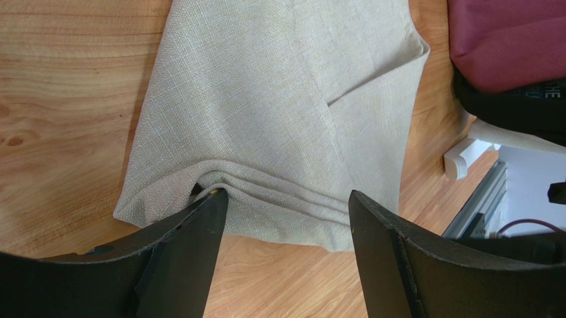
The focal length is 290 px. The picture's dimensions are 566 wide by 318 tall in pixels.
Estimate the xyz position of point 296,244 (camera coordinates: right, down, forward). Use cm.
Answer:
(0.7, 5.7, 19.8)

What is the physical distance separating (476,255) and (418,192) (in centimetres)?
29.1

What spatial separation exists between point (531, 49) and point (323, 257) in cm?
32.7

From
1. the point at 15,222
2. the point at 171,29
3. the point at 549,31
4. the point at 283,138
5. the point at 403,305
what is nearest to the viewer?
the point at 403,305

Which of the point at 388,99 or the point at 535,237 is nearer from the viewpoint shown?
the point at 535,237

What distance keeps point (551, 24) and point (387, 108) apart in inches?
9.03

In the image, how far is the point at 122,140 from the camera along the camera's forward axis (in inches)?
4.94

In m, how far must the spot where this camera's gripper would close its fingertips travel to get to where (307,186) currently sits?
0.052

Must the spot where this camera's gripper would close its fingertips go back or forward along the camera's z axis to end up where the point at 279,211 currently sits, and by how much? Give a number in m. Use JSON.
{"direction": "forward", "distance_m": 0.032}

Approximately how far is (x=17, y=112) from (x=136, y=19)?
59mm

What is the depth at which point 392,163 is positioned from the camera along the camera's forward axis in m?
0.276

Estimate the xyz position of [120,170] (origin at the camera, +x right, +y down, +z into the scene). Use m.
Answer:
(-0.074, 0.004, 0.126)

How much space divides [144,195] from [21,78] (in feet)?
0.203

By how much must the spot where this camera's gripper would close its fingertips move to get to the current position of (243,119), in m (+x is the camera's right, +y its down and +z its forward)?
(-0.024, -0.043, 0.014)

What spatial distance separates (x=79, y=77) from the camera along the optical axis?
4.45 inches

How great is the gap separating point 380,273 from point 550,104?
1.124ft

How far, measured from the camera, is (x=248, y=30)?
15.8 cm

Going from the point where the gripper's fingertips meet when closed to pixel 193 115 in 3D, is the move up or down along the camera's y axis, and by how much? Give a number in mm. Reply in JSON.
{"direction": "up", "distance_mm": 42}

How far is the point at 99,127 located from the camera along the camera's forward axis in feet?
0.391

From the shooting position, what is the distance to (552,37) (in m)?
0.308

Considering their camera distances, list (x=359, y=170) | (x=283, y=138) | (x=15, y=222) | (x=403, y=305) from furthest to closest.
(x=359, y=170) → (x=283, y=138) → (x=15, y=222) → (x=403, y=305)

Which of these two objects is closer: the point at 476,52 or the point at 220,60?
the point at 220,60

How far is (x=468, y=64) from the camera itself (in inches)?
14.04

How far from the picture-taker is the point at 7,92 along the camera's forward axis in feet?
0.328

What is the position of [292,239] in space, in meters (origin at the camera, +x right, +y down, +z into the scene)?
(0.003, 0.052, 0.193)

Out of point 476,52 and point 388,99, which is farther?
point 476,52

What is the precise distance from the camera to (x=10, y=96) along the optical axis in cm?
10.0
